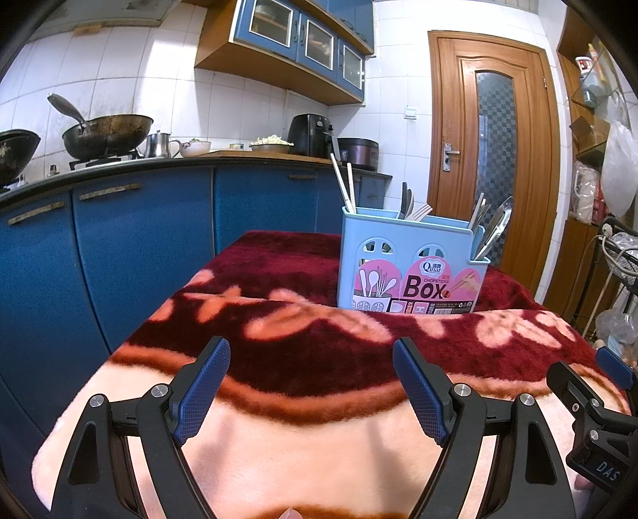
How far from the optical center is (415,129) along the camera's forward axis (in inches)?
50.41

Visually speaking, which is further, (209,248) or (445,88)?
(445,88)

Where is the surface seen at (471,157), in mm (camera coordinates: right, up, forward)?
(944, 693, 1137)

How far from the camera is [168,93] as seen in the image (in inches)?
28.29

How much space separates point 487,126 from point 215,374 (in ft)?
5.528

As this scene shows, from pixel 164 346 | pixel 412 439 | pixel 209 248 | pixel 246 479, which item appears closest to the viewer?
pixel 246 479

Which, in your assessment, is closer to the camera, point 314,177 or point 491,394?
point 491,394

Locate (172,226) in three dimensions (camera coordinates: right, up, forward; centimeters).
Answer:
(-35.1, 11.5, 53.2)

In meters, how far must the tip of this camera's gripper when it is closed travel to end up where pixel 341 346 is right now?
0.084

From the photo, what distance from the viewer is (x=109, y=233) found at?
0.401m

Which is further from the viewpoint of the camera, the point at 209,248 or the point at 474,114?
the point at 474,114

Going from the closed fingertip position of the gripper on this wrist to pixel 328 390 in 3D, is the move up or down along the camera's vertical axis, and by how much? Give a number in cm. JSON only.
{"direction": "down", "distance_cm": 4.8}

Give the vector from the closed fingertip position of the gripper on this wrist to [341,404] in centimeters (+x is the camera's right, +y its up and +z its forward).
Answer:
(1.9, -5.4, 2.0)

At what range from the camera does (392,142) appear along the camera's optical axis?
55.16 inches

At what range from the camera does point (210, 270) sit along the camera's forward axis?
0.343 metres

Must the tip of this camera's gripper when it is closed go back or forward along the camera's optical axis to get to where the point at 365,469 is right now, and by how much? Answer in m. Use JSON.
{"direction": "back", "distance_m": 0.028}

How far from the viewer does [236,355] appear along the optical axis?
18.9cm

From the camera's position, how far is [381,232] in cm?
24.0

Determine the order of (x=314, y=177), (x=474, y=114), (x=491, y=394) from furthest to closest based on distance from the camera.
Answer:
1. (x=474, y=114)
2. (x=314, y=177)
3. (x=491, y=394)

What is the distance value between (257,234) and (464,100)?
1.507 meters

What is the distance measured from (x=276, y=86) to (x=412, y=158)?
958 millimetres

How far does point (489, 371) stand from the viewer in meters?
0.166

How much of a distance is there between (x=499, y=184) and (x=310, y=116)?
1152 mm

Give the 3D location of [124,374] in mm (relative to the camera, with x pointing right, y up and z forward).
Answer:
(-153, -82, 143)

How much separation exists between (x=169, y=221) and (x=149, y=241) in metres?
0.069

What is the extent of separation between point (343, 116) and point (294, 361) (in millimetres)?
1823

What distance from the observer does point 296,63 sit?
86.1 cm
